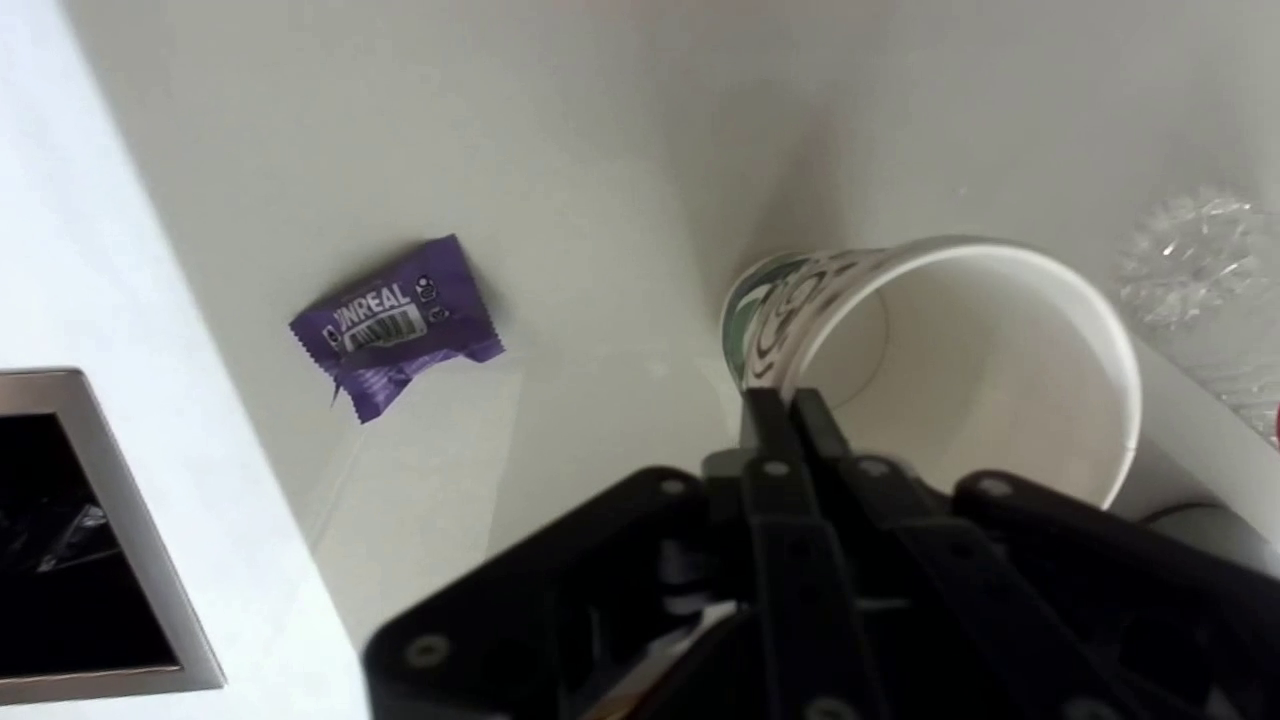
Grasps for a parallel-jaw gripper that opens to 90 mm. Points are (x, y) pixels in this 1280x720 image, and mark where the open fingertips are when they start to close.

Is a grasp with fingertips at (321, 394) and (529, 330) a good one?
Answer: Yes

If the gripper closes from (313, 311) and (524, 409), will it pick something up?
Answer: No

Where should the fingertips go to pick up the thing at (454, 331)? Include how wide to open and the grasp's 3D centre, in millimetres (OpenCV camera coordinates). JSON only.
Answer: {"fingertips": [[344, 256], [446, 390]], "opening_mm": 65, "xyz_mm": [-95, -14, 281]}

